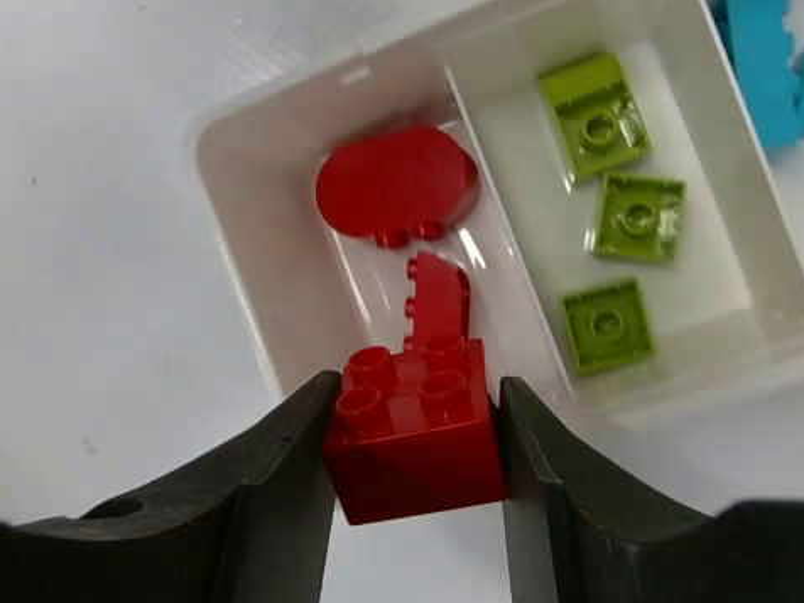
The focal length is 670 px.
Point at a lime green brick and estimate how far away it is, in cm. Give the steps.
Position in the image: (590, 98)
Edges: (576, 63), (615, 165)
Size in pixels = √((615 − 576)² + (165 − 63)²) = 109 px
True size ≈ 4.5 cm
Depth = focal length × true size ÷ size in pixels = 670 × 4.5 ÷ 109 = 27.7 cm
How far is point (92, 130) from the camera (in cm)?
31.5
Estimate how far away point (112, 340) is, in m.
0.317
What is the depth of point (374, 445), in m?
0.119
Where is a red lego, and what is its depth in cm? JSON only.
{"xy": [409, 448], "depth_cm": 11.9}
